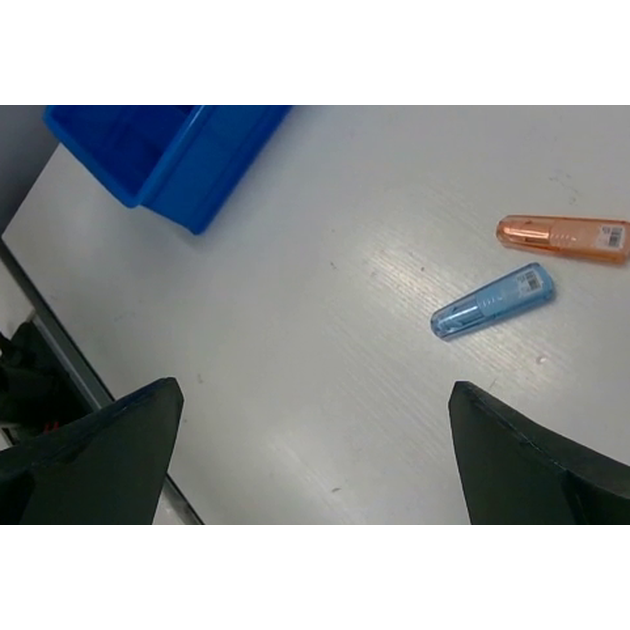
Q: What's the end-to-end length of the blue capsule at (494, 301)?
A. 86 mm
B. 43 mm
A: A
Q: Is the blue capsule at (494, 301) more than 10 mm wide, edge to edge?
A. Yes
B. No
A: A
